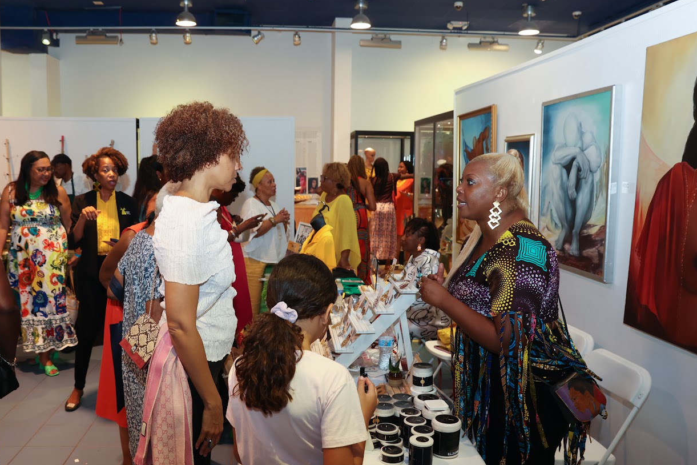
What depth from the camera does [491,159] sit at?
2.12 m

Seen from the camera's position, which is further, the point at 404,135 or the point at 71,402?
the point at 404,135

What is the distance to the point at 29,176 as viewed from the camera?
427cm

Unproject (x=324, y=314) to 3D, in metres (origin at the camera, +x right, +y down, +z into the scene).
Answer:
(-0.07, 0.23, 1.65)

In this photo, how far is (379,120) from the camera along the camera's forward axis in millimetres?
11041

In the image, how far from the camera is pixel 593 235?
10.2 feet

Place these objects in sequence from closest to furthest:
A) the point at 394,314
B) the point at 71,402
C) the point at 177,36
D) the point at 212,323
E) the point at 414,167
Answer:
the point at 212,323 → the point at 394,314 → the point at 71,402 → the point at 414,167 → the point at 177,36

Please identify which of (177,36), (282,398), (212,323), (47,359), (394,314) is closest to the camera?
(282,398)

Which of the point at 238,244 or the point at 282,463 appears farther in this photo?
the point at 238,244

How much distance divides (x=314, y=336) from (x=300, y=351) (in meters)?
0.15

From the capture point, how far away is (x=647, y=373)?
253cm

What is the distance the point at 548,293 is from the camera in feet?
6.44

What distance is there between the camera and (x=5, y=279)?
6.44ft

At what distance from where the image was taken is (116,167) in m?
4.13

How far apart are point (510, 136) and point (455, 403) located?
240 cm

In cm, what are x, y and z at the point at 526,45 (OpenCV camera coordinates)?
(338, -356, 1150)

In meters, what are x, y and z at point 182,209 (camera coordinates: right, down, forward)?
(-0.49, -0.07, 1.68)

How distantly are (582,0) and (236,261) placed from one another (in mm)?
8303

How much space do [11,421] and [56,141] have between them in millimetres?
3756

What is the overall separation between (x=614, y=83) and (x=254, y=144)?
14.2 ft

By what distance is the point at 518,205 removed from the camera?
2132mm

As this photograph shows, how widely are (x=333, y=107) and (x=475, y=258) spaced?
8.62 m

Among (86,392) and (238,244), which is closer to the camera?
(238,244)
